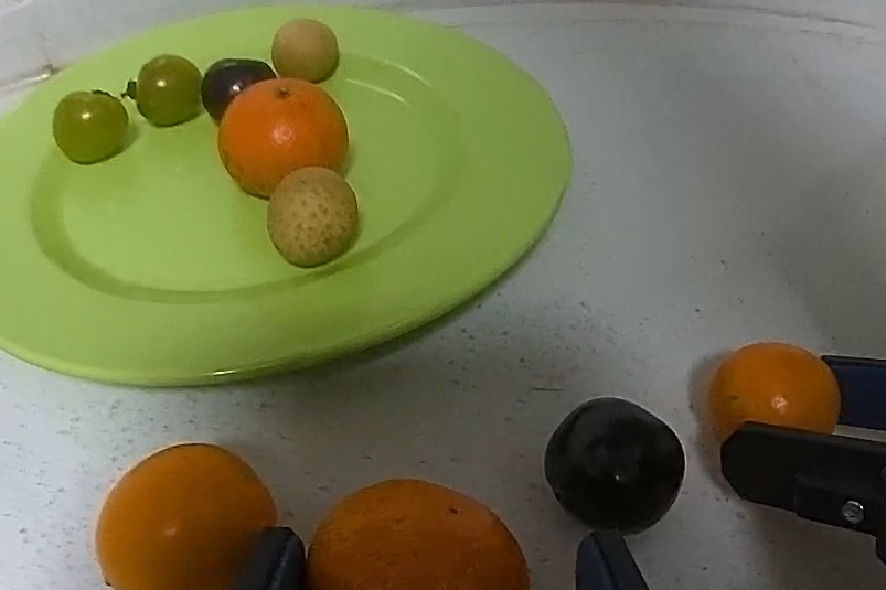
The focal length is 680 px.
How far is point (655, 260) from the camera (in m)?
0.206
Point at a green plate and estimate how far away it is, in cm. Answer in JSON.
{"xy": [448, 239], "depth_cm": 18.4}
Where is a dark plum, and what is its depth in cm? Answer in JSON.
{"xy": [615, 467], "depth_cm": 13.2}
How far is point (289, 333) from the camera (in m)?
0.158
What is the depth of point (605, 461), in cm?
13.2
